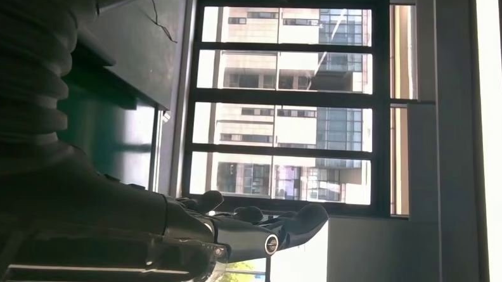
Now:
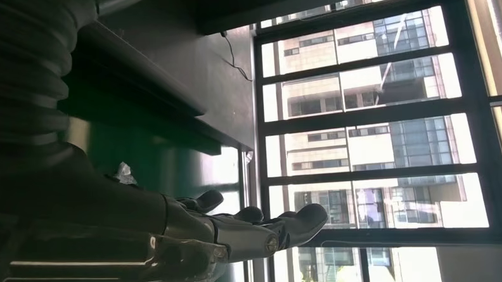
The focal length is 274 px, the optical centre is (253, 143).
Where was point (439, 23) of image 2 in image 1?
[370, 25]
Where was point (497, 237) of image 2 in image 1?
[373, 213]
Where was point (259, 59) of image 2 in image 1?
[200, 21]
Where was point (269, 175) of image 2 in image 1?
[194, 141]
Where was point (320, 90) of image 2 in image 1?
[259, 66]
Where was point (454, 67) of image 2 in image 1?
[371, 67]
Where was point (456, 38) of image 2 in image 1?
[376, 42]
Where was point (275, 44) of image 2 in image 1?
[220, 8]
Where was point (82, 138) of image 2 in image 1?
out of view
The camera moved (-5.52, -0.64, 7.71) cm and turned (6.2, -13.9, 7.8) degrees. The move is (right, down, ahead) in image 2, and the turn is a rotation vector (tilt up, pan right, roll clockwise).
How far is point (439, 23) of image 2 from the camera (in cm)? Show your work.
Match in image 1: (370, 25)
Lens distortion: small
Without the rotation = (370, 25) rotated by (-6.2, 13.9, -7.8) degrees = (433, 25)
Shift in x = 433 - 439 = -6 px, too small to triangulate
Estimated depth ≈ 270.4 cm
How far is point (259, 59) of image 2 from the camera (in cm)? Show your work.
Match in image 1: (200, 21)
Lens distortion: small
Without the rotation = (200, 21) rotated by (-6.2, 13.9, -7.8) degrees = (255, 61)
Shift in x = 255 - 259 = -4 px, too small to triangulate
Estimated depth ≈ 333.5 cm
